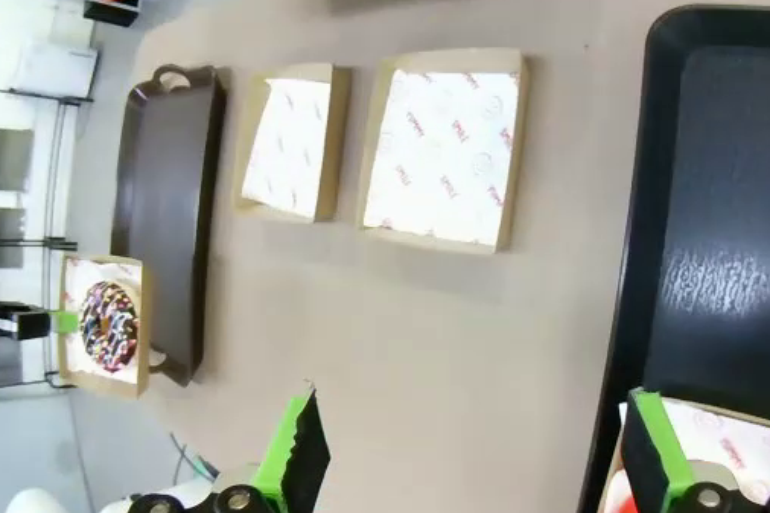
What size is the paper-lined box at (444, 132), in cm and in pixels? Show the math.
Physical span: about 15.2 cm
Edge pixels: (430, 246), (455, 51)
Span in pixels = sqrt((455 - 430)^2 + (246 - 51)^2) = 197 px
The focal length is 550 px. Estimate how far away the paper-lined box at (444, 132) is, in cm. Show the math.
Distance from the camera = focal length * physical span / span in pixels = 550 * 15.2 / 197 = 42.4 cm
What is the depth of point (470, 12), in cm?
41.5
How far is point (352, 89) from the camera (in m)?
0.484
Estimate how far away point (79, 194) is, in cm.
312.1
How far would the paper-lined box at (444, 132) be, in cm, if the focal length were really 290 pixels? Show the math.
Distance from the camera = focal length * physical span / span in pixels = 290 * 15.2 / 197 = 22.4 cm
